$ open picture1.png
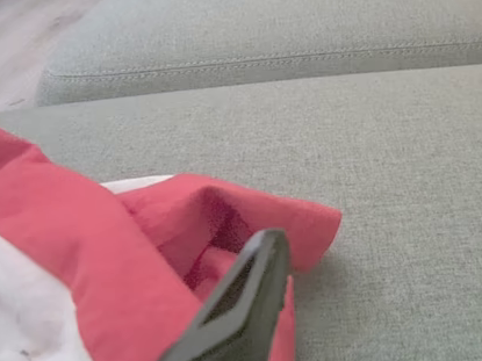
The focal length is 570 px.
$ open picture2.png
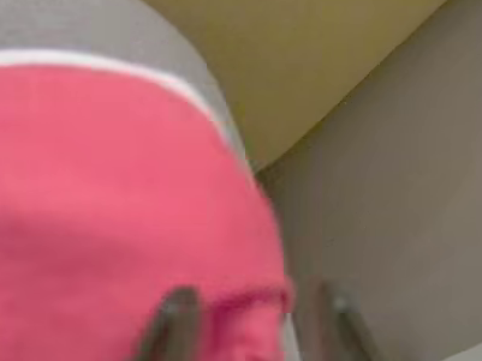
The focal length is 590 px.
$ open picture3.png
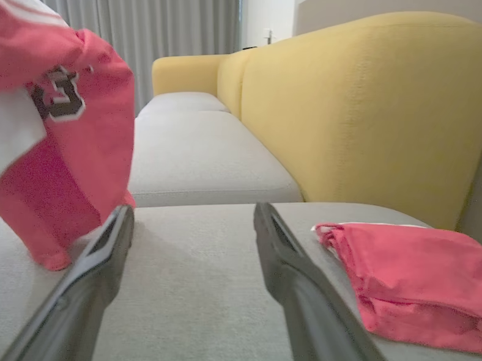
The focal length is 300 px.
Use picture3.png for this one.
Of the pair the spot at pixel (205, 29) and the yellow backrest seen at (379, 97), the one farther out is the spot at pixel (205, 29).
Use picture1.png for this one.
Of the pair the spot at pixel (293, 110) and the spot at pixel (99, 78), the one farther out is the spot at pixel (99, 78).
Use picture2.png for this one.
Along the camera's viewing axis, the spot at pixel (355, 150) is 55.4 centimeters out.
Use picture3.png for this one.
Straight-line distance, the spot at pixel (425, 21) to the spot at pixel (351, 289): 52.2 centimeters.
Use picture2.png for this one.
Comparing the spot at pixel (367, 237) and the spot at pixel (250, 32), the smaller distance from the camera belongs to the spot at pixel (250, 32).
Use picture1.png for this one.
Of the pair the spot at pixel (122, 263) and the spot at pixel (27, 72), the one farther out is the spot at pixel (27, 72).
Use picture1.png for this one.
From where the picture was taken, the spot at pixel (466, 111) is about 33.7 centimeters away.
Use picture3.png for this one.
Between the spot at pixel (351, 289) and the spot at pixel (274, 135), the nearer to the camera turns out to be the spot at pixel (351, 289).
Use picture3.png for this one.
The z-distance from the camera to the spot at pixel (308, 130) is 74.3 centimeters.
